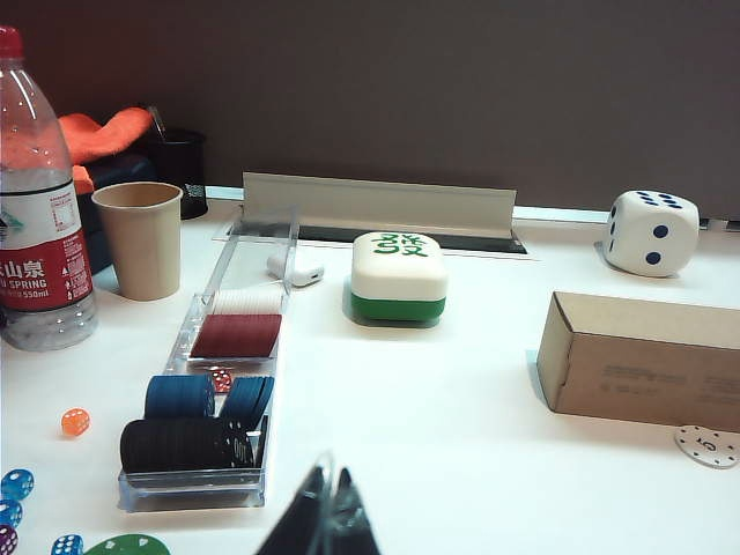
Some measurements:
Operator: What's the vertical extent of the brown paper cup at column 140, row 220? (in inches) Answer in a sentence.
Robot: In this pose, the height of the brown paper cup at column 140, row 220 is 3.6 inches.
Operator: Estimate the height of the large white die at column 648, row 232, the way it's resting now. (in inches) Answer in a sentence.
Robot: As it sits, the large white die at column 648, row 232 is 3.1 inches tall.
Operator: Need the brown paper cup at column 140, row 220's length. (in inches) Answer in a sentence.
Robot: Judging from the image, the brown paper cup at column 140, row 220 is about 4.3 inches long.
